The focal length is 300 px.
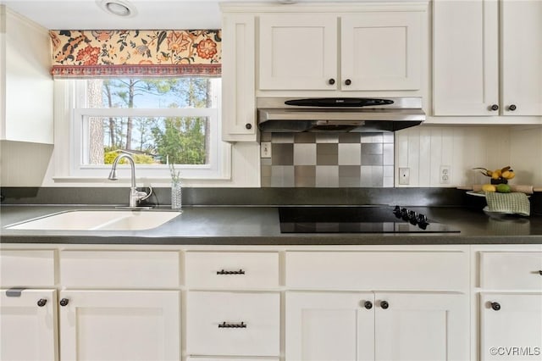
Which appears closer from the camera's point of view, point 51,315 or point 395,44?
point 51,315

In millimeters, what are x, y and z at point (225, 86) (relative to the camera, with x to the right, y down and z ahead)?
(-239, -494, 1568)

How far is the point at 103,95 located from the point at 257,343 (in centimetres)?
180

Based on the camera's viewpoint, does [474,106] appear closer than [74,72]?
Yes

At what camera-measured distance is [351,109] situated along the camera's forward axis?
1.50 meters

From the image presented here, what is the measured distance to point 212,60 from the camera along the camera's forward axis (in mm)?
1861

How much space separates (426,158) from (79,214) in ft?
7.07

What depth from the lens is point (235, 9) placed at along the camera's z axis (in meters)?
1.55

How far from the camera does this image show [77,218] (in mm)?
1787

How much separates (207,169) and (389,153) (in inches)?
46.0

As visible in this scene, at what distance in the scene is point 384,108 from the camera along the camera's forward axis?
150cm

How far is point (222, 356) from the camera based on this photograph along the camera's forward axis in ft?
3.98

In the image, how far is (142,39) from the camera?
73.5 inches

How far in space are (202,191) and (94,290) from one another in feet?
2.73

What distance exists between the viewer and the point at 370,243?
119 centimetres

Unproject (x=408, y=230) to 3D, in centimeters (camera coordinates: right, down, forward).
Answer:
(57, 21, 124)

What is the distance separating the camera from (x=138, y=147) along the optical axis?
1997 mm

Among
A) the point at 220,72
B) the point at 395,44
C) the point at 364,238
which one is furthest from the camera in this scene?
the point at 220,72

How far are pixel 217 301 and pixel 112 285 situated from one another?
431 mm

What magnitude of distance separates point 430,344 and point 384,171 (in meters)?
0.99

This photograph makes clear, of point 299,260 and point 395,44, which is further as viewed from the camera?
point 395,44

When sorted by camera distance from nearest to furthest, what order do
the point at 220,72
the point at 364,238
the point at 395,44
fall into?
the point at 364,238
the point at 395,44
the point at 220,72

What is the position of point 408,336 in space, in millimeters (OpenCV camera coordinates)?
(553, 625, 1195)
